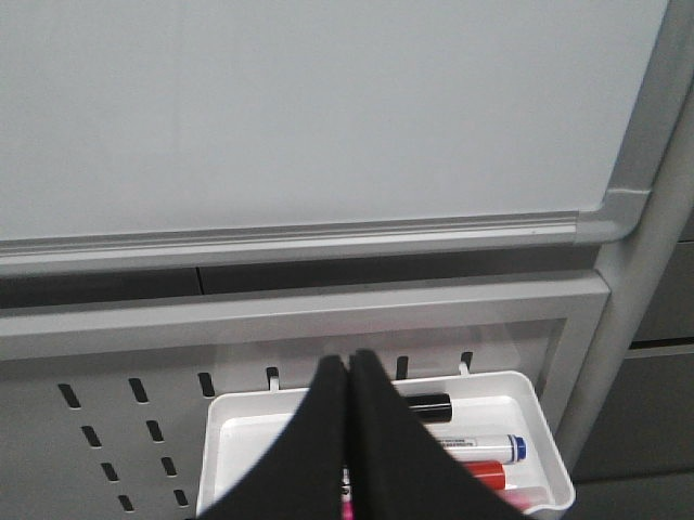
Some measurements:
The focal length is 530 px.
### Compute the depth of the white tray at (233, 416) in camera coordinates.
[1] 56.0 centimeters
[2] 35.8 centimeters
2

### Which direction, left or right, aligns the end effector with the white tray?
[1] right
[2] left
2

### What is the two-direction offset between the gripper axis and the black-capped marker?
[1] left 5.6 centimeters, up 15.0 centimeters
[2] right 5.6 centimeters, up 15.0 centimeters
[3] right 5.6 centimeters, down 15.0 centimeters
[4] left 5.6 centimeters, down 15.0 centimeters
3

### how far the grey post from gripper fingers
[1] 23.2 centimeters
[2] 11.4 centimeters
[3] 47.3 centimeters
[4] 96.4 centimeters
1

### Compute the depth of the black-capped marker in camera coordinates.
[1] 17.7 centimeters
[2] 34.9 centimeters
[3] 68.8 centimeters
2

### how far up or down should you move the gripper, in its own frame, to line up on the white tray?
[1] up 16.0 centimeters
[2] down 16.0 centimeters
2

